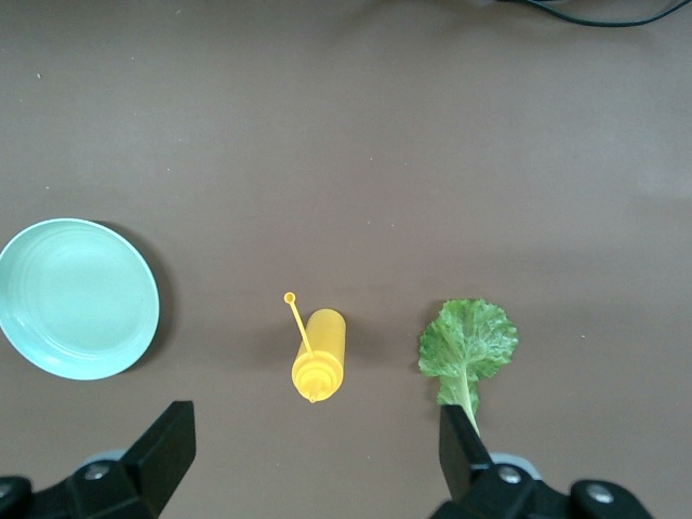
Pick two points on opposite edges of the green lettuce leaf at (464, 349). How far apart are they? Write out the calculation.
Real size ≈ 13.6 cm
Edge pixels: (440, 402), (487, 302)
Apparent size = √((487 − 440)² + (402 − 302)²) = 110 px
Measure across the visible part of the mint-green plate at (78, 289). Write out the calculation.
Real size ≈ 19.8 cm
Edge pixels: (79, 220), (79, 378)
Apparent size = 378 − 220 = 158 px
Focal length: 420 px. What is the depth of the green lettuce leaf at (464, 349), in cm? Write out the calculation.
Distance = focal length × real size / apparent size = 420 × 13.6 / 110 = 51.9 cm
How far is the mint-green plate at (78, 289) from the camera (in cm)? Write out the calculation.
Distance = focal length × real size / apparent size = 420 × 19.8 / 158 = 52.6 cm
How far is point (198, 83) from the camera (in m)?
0.474
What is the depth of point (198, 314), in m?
0.521
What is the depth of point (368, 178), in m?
0.489
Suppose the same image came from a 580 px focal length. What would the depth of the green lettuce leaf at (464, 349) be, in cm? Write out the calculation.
Distance = focal length × real size / apparent size = 580 × 13.6 / 110 = 71.7 cm
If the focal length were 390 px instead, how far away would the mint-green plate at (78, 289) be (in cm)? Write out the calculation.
Distance = focal length × real size / apparent size = 390 × 19.8 / 158 = 48.9 cm
